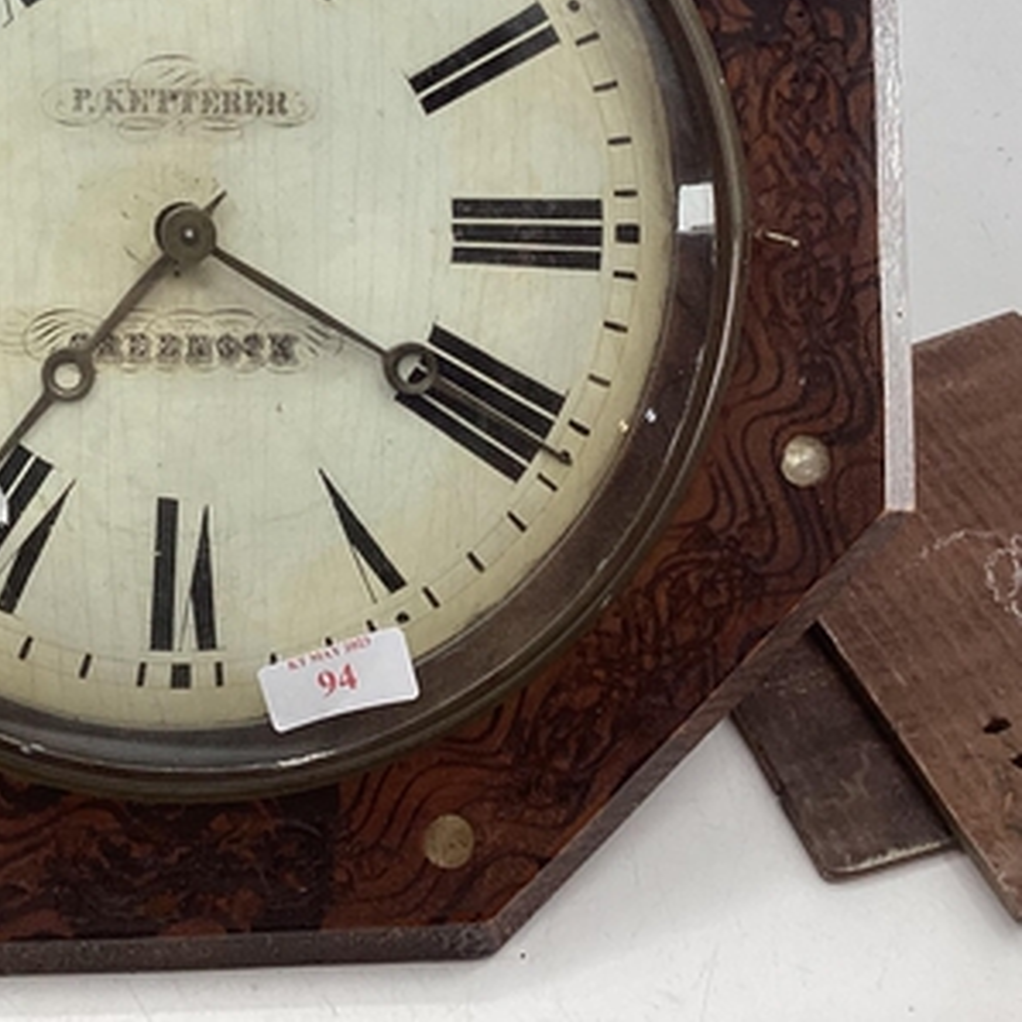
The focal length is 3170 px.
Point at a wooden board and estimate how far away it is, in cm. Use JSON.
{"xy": [838, 766], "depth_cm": 80.2}
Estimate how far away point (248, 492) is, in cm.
74.4
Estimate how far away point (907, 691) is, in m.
0.803
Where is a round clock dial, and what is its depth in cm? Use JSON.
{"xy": [186, 238], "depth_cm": 73.4}
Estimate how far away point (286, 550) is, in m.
0.745
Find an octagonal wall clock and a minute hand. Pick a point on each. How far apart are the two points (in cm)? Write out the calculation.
Octagonal wall clock: at (166, 210), depth ≈ 74.0 cm
Minute hand: at (392, 358), depth ≈ 74.4 cm
Gap in the image plane ≈ 6.3 cm
Depth gap = 74.4 − 74.0 = 0.4 cm
Distance = √(gap in the image plane² + depth gap²) = √(6.3² + 0.4²) = 6.3 cm
